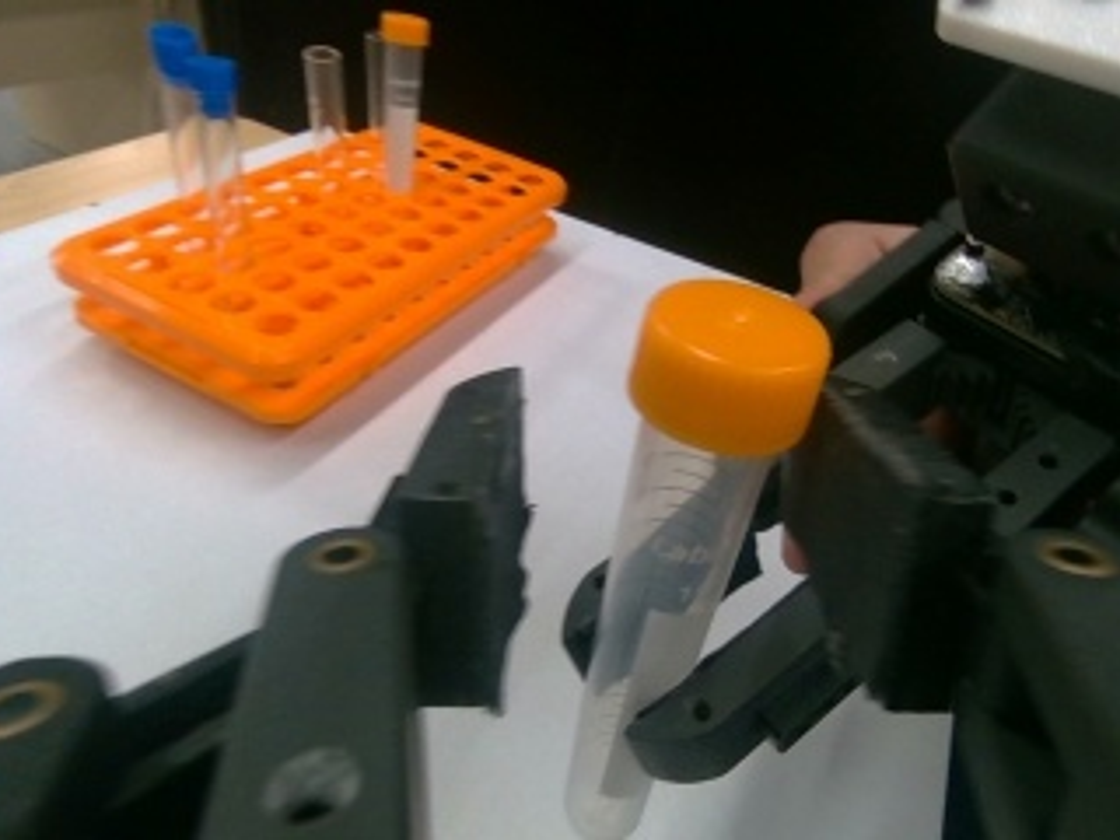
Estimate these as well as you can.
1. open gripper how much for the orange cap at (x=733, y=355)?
approximately 1.7 centimetres
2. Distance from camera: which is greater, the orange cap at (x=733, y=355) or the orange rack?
the orange rack
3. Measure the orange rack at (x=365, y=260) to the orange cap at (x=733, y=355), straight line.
approximately 29.7 centimetres
